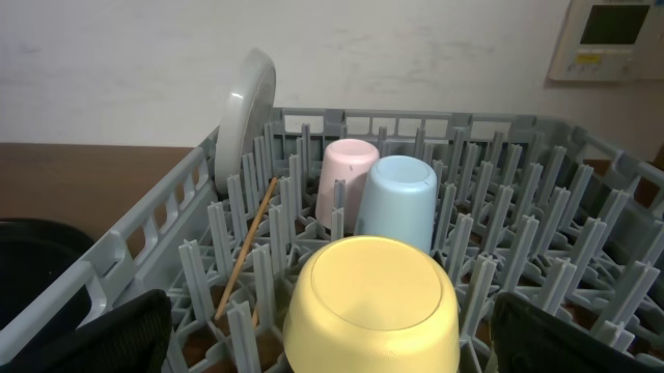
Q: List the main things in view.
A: In view are a grey rack with pegs, some upside-down cups or bowls, a white plate, a thin brown stick, a black dish at the left, and a device on a white wall.
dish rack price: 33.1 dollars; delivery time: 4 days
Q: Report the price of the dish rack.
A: The dish rack costs 33.1 dollars.
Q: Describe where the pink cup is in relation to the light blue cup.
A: The pink cup is next to the light blue cup, just behind it and to its left.
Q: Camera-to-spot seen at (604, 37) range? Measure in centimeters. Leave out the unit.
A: 51.2
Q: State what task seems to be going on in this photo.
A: Dishes seem to be getting loaded into or unloaded from a dish rack.
